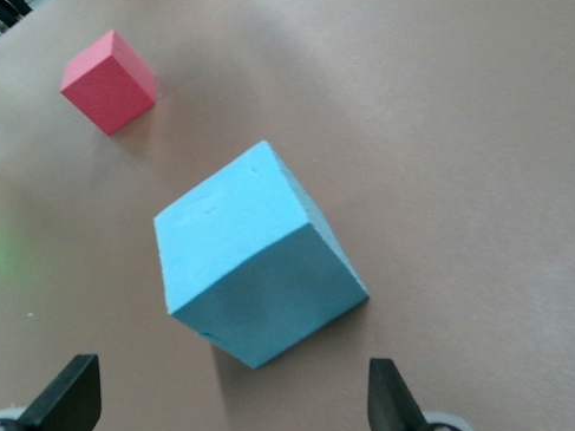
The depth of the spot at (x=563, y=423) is 14.5 centimeters.
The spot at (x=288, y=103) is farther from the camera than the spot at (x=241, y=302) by 14.2 centimeters.
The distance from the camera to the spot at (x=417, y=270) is 19.8 centimeters.
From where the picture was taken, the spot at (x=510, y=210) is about 19.4 centimeters away.
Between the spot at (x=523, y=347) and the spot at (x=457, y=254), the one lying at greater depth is the spot at (x=457, y=254).
